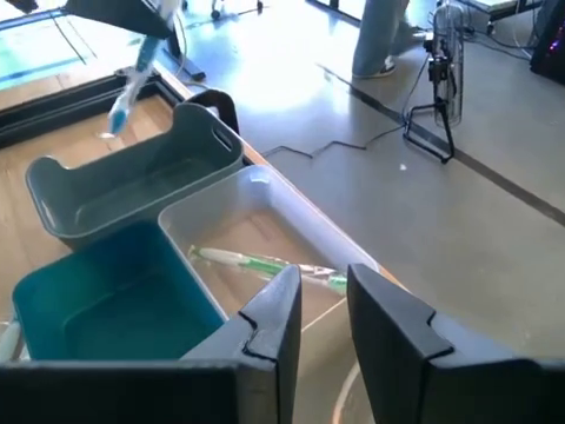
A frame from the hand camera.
Depth to point 449,121, please.
[A] 1635 mm
[B] 988 mm
Answer: A
Find the distance between the green toothbrush located at 261,264 and point 187,254.
[A] 380 mm
[B] 231 mm
[C] 141 mm
[D] 85 mm
Answer: D
Depth estimate for point 60,386, please.
[A] 109 mm
[B] 193 mm
[C] 34 mm
[D] 61 mm
Answer: C
What depth does the camera see point 471,67 at?
[A] 3763 mm
[B] 5860 mm
[C] 2416 mm
[D] 1551 mm
Answer: C
Give the 3D distance separating point 207,224 and point 471,67.
[A] 5361 mm
[B] 2575 mm
[C] 1237 mm
[D] 11160 mm
Answer: B
depth from camera for the green toothbrush located at 261,264
[A] 675 mm
[B] 116 mm
[C] 375 mm
[D] 208 mm
Answer: C
Ranking point 102,267 and point 177,370 by distance from the camera, which comes out farther?
[A] point 177,370
[B] point 102,267
Answer: B
Check whether the distance from the camera to point 207,224 exceeds 500 mm.
[A] Yes
[B] No
Answer: B
